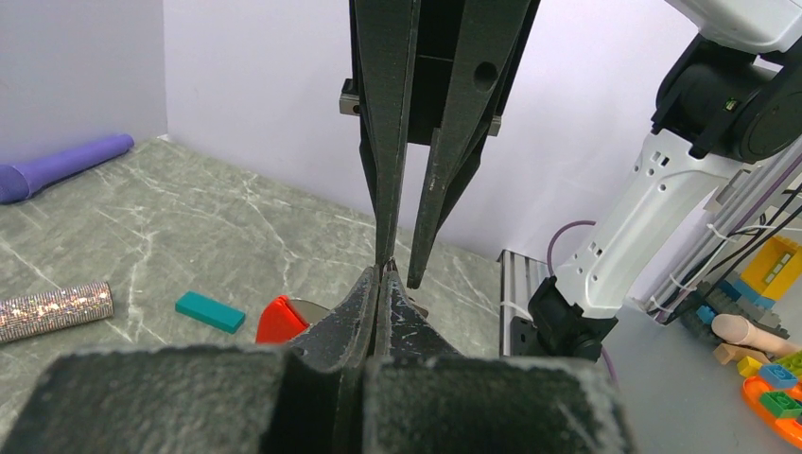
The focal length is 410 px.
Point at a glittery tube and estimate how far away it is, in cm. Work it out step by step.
Position in the image: (37, 314)
Edge pixels: (50, 292), (58, 329)
Apparent size = √((58 − 50)² + (329 − 292)²) = 38 px
Physical size ≈ 3.8 cm
Depth = focal length × physical size ÷ apparent size = 410 × 3.8 ÷ 38 = 41.0 cm
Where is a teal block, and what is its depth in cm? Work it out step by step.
Position in the image: (196, 306)
Edge pixels: (179, 299), (241, 325)
Apparent size = √((241 − 179)² + (325 − 299)²) = 67 px
Physical size ≈ 7.9 cm
Depth = focal length × physical size ÷ apparent size = 410 × 7.9 ÷ 67 = 48.3 cm
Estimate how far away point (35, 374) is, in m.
0.376
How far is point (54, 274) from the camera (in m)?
0.467
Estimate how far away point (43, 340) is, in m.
0.402
